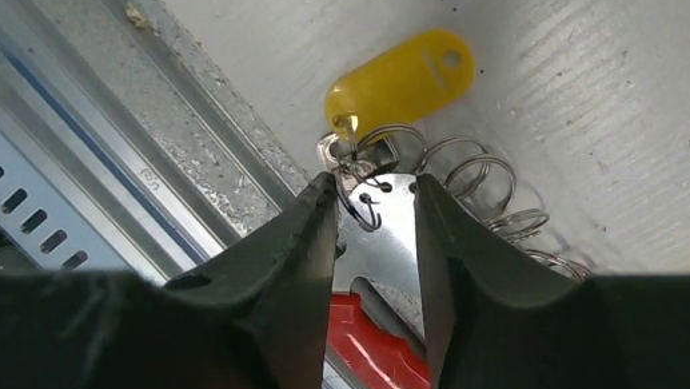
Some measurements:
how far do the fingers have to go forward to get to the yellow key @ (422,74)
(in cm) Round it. Around 3 centimetres forward.
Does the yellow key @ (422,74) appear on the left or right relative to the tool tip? Hmm, right.
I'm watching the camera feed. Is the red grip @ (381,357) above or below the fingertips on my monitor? The red grip @ (381,357) appears below the fingertips in the photo.
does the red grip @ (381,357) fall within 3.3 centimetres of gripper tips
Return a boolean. false
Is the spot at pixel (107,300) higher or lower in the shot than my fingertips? In the shot, the spot at pixel (107,300) appears lower than the fingertips.
